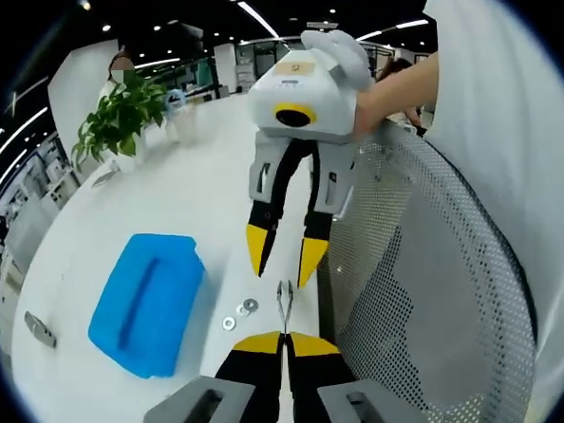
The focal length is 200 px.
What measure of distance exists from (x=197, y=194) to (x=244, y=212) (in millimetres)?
130

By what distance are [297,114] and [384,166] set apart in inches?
6.23

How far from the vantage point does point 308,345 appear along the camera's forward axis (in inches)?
3.19

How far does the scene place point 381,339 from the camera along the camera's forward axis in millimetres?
155

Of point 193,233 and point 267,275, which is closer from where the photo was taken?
point 267,275

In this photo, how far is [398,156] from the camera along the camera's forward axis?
0.20 meters

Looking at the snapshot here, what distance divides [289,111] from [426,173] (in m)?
0.15

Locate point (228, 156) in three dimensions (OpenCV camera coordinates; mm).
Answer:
(-137, -142, 489)

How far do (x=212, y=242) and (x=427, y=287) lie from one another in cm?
27.8

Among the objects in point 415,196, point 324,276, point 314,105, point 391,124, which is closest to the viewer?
point 314,105

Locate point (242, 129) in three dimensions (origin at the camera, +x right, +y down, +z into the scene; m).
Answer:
(-0.136, -0.287, 0.645)

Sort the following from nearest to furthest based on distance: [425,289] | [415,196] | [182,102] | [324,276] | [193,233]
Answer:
[425,289]
[415,196]
[324,276]
[193,233]
[182,102]

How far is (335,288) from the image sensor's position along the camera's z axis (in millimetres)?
238

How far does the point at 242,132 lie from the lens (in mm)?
620

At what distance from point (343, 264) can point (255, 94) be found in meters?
0.22

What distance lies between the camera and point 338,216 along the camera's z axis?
15.9cm

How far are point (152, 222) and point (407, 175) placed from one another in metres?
0.42

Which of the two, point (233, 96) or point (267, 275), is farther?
point (233, 96)

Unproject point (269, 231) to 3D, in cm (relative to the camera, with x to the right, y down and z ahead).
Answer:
(-1.1, 1.8, 17.3)

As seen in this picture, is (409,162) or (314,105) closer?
(314,105)

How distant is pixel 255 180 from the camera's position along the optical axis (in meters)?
0.18

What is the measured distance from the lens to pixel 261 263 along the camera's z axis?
0.18m

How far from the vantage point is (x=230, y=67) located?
4.02 meters
